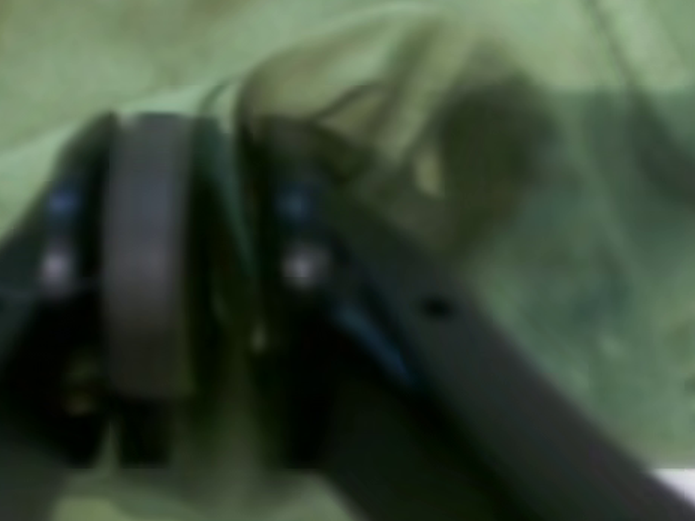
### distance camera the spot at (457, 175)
approximately 13.5 cm

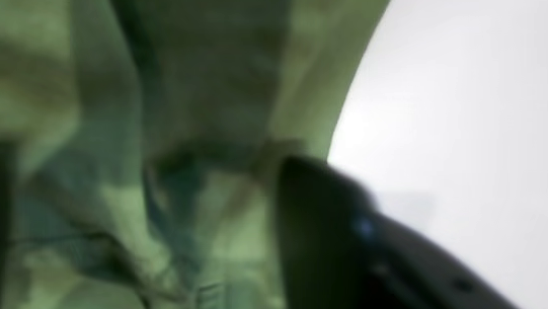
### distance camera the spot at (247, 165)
approximately 11.3 cm

